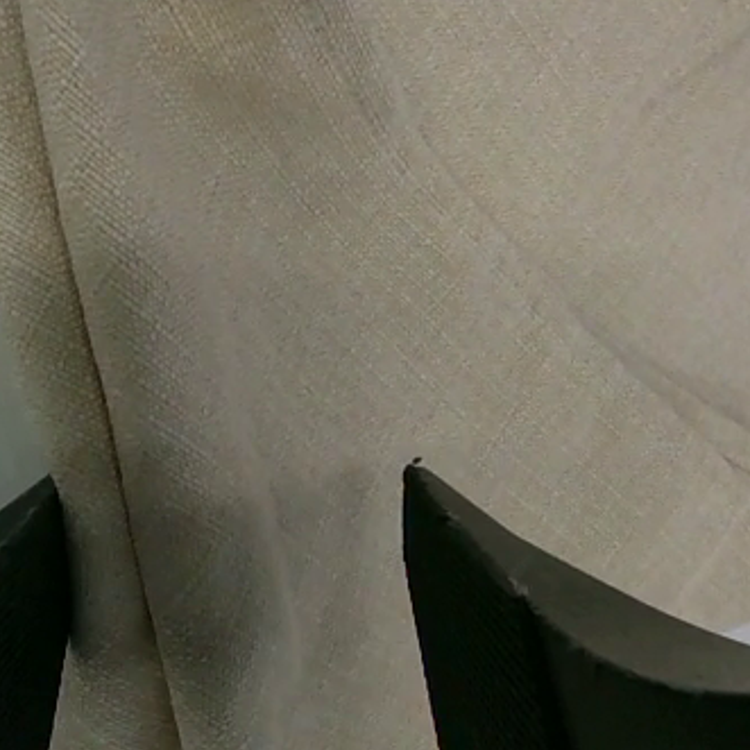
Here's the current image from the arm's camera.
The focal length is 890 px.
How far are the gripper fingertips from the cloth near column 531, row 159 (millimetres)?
95 mm
